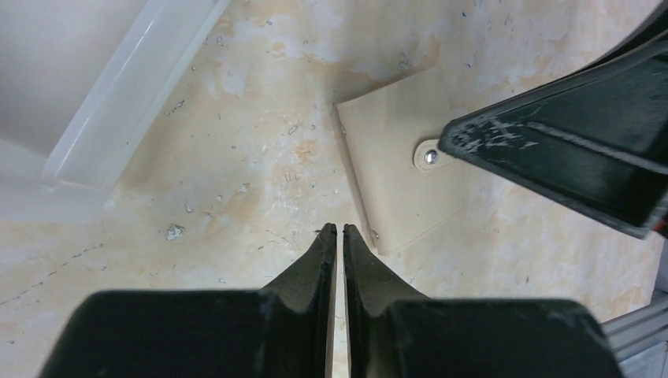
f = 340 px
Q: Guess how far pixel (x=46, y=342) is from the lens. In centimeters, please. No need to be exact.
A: 16
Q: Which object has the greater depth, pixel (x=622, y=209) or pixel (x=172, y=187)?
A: pixel (x=172, y=187)
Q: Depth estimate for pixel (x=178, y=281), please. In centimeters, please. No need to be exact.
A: 19
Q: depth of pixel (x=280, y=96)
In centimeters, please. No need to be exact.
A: 19
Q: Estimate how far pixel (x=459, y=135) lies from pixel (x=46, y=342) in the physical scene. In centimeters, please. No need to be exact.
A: 22
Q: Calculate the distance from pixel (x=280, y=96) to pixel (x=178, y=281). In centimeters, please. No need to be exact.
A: 12
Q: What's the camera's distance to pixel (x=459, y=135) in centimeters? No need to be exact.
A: 15
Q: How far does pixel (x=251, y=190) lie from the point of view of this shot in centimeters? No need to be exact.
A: 19
